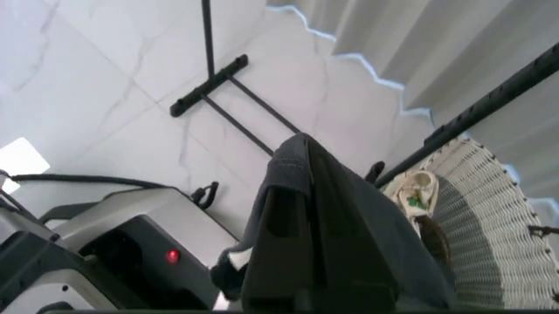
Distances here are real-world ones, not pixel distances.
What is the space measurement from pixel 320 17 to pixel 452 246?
107.6 centimetres

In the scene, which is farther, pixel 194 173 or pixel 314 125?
pixel 314 125

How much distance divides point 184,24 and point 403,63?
97.2 centimetres

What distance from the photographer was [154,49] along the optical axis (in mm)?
1185

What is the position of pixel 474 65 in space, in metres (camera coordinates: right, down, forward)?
(0.696, -0.321, 0.982)

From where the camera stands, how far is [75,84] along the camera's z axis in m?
1.057

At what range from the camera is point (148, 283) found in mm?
647

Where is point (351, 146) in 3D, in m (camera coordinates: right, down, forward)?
(0.301, -0.043, 1.143)

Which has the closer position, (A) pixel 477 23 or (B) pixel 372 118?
(A) pixel 477 23

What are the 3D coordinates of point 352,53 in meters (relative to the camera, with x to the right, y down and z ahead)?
(0.352, -0.483, 1.316)

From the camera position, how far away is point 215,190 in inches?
37.99

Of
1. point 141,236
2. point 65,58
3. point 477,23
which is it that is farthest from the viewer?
point 65,58

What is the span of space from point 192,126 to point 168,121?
91 mm

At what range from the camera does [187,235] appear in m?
0.655

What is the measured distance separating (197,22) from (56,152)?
0.788 m

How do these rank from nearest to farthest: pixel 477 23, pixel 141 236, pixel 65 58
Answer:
pixel 141 236 → pixel 477 23 → pixel 65 58

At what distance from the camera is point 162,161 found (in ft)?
3.242

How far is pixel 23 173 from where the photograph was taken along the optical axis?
0.898m

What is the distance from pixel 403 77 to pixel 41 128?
1.422 m

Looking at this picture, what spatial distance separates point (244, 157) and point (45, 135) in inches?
26.90

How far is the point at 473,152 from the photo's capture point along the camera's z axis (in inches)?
27.66

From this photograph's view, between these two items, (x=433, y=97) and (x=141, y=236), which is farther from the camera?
(x=433, y=97)

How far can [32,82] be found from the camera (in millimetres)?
1024
